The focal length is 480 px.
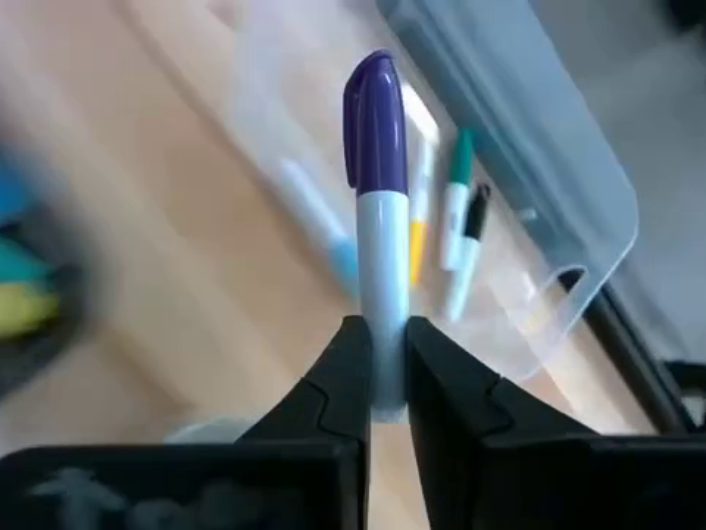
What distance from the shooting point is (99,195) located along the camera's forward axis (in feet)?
0.697

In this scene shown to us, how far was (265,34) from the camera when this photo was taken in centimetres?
26.0

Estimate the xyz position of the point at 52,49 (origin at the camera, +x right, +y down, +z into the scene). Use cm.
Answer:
(-13.5, -9.7, 21.2)

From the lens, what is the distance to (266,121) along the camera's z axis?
0.832 ft

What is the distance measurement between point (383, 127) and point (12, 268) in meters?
0.161

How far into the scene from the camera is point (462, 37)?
0.288m

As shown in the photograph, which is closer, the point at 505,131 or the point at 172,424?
the point at 172,424

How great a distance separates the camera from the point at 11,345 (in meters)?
0.181

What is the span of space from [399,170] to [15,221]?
167mm

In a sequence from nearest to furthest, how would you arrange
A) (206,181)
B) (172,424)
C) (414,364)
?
(414,364) < (172,424) < (206,181)

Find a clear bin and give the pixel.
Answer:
[543,192]

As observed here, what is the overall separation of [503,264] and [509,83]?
0.113m

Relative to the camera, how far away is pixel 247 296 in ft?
0.778

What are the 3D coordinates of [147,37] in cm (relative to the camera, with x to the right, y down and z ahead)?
(-10.0, -11.1, 23.2)

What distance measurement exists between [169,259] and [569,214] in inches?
9.44

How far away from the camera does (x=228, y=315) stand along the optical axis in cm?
23.2

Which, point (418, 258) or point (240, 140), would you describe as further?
point (418, 258)

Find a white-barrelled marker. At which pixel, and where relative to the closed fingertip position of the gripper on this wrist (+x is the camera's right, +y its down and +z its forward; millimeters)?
[380, 221], offset (-4, -28, -5)

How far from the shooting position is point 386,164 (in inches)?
4.15
